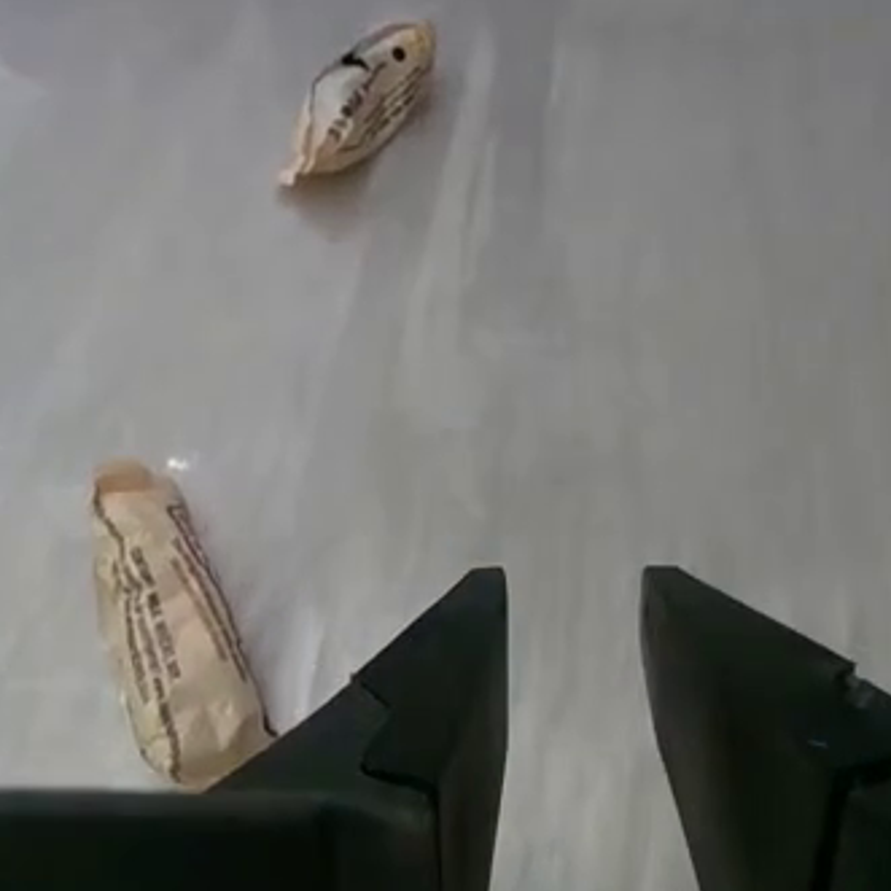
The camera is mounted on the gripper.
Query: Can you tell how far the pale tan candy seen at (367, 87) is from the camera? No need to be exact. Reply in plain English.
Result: The pale tan candy seen at (367, 87) has a depth from the camera of 27 cm.
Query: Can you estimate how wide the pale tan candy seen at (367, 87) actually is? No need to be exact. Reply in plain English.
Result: For the pale tan candy seen at (367, 87), the width is 3 cm.
